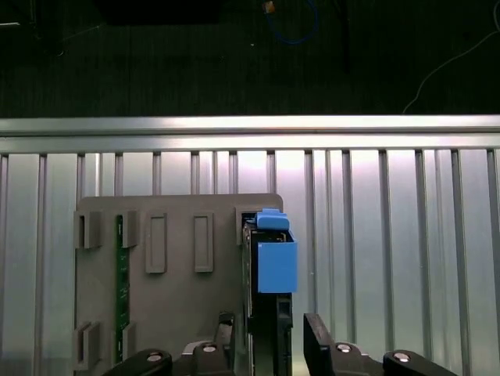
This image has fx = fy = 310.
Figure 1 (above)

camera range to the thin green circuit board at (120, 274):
0.285 meters
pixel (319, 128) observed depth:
0.326 meters
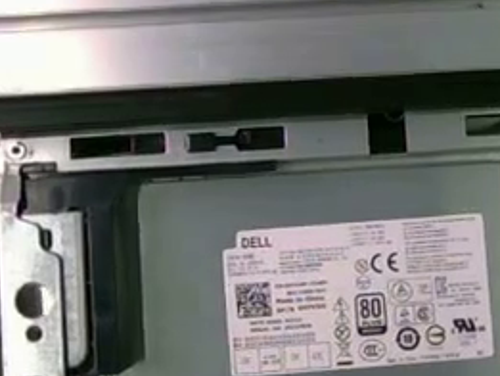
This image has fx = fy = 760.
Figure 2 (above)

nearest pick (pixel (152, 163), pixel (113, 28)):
pixel (152, 163)
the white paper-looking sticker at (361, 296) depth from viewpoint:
0.219 meters
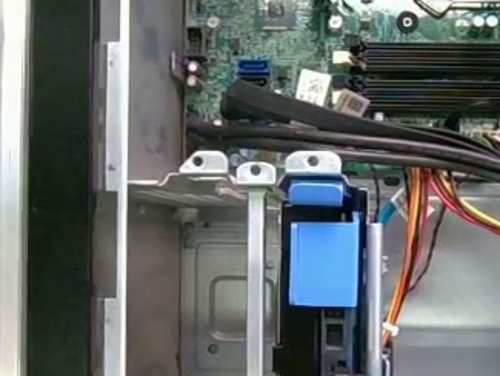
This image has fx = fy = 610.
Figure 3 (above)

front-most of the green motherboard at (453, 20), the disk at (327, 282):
the disk
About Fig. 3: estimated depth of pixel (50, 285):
0.183 meters
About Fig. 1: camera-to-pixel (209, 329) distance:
0.305 meters
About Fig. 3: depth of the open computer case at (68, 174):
0.185 meters
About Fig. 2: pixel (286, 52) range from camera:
0.385 meters
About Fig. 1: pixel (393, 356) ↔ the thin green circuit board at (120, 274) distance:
0.250 meters
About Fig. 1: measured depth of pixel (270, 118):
0.324 meters
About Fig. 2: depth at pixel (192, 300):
0.223 meters
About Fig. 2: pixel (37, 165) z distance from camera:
0.218 meters
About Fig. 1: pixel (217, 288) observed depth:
0.307 meters
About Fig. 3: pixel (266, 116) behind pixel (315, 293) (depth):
0.091 meters
